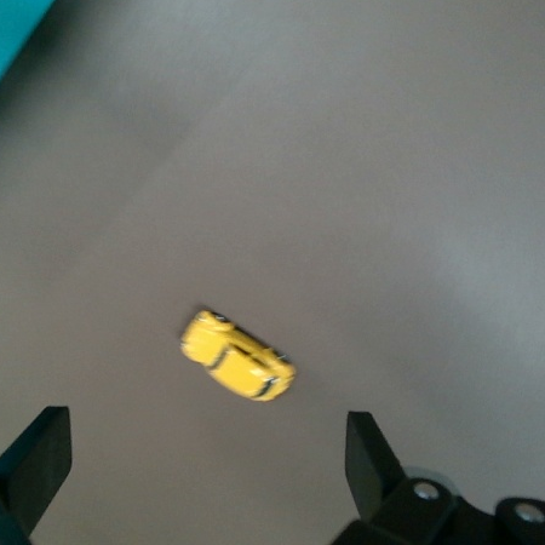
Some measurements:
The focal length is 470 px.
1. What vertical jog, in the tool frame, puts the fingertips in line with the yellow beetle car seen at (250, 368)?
Down 58mm
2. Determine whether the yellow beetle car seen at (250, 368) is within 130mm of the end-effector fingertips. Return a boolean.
False
